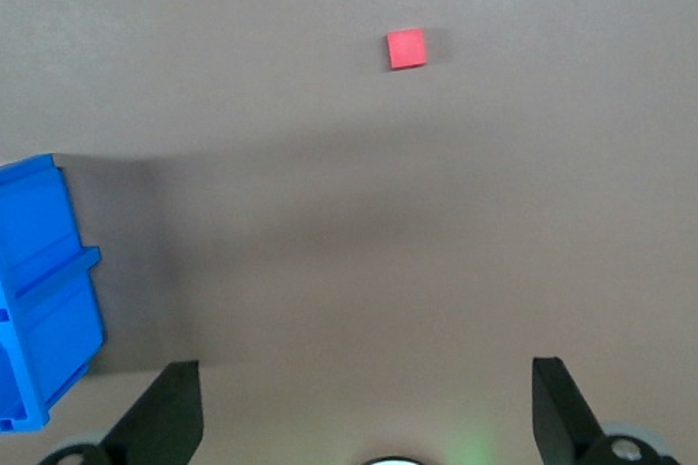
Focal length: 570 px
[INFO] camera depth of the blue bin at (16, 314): 51.9 cm
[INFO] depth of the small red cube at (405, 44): 55.9 cm
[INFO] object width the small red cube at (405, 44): 3.5 cm
